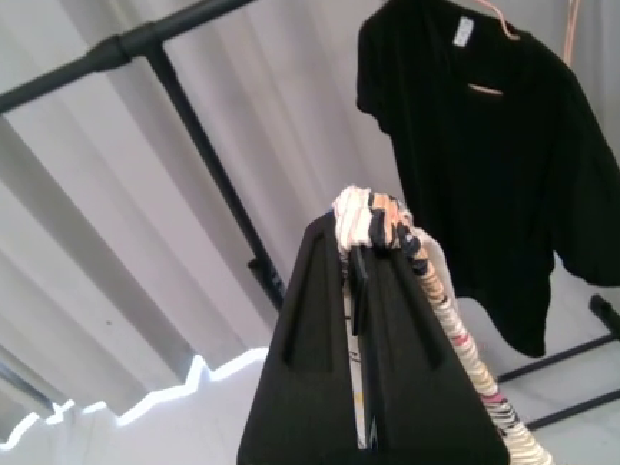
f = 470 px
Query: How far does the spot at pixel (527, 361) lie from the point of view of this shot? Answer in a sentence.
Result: Its depth is about 126.3 centimeters.
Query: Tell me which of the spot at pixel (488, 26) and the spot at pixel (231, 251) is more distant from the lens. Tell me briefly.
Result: the spot at pixel (231, 251)
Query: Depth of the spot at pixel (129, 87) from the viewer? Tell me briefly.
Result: 99.5 centimeters.
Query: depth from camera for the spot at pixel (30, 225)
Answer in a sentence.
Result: That's 109.8 centimeters.
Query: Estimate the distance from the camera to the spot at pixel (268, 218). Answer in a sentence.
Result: The camera is 129.4 centimeters from the spot at pixel (268, 218).
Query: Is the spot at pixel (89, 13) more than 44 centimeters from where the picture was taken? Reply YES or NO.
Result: YES
